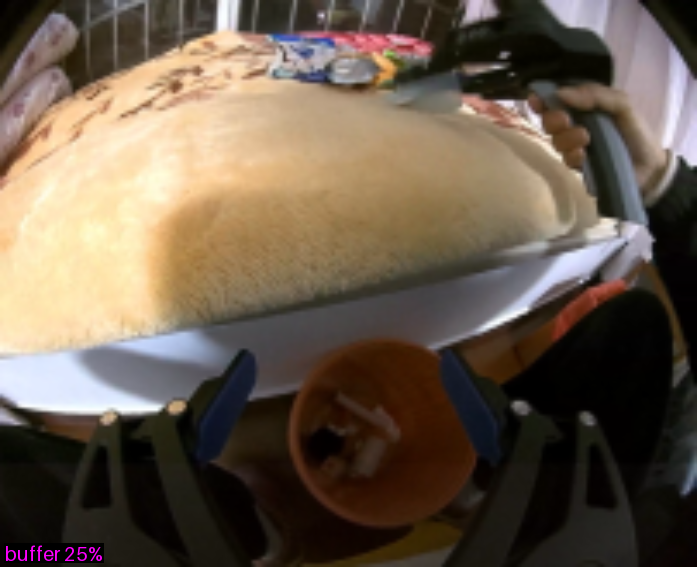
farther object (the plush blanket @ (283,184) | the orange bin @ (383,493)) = the orange bin
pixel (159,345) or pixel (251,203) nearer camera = pixel (251,203)
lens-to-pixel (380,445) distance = 41.0cm
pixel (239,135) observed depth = 10.9cm
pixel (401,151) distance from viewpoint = 12.0cm
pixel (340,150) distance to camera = 11.2cm
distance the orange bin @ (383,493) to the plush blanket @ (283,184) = 42.2cm
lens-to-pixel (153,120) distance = 12.2cm
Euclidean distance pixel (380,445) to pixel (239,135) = 48.1cm
